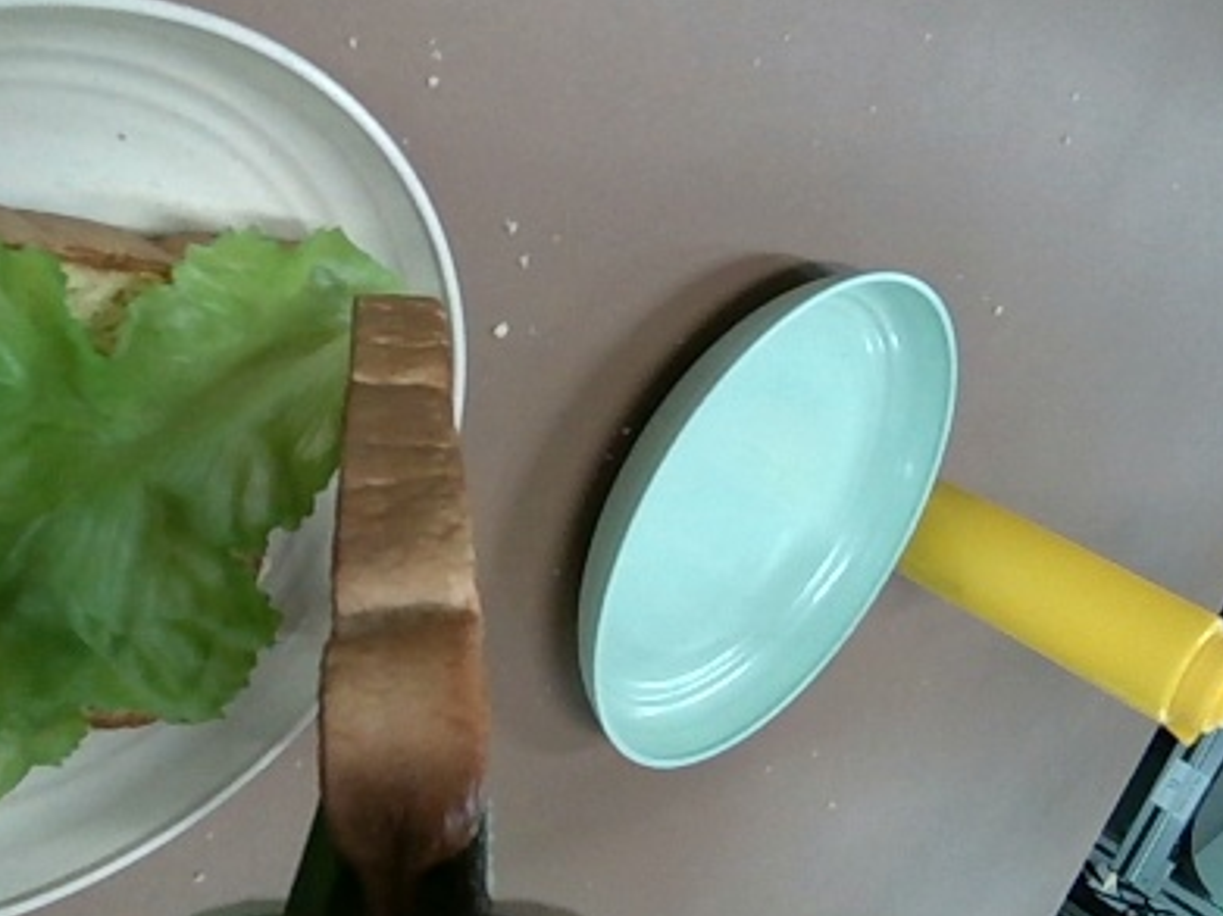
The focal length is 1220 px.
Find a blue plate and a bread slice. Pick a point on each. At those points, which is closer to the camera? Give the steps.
Blue plate: at (767, 492), depth: about 46.2 cm
Bread slice: at (398, 676), depth: about 14.3 cm
Depths: 14.3 < 46.2
Closer to the camera: bread slice
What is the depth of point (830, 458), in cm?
48.2
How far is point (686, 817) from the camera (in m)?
0.548
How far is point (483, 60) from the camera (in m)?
0.288
